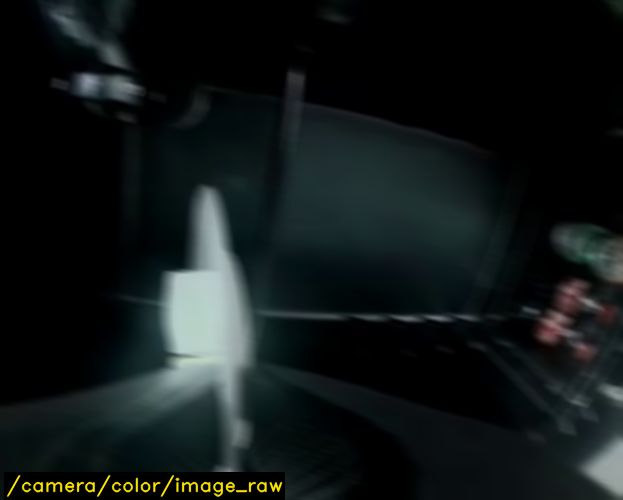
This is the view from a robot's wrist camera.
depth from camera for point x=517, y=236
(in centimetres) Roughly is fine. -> 44
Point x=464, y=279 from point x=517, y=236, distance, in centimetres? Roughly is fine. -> 10
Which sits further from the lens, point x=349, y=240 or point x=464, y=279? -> point x=464, y=279
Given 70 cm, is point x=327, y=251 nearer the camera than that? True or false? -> true
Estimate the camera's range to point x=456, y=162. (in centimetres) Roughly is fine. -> 37
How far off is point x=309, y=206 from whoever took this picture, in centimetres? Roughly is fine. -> 36
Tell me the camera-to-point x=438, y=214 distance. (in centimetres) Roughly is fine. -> 40
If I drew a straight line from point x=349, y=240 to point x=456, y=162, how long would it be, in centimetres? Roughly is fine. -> 17
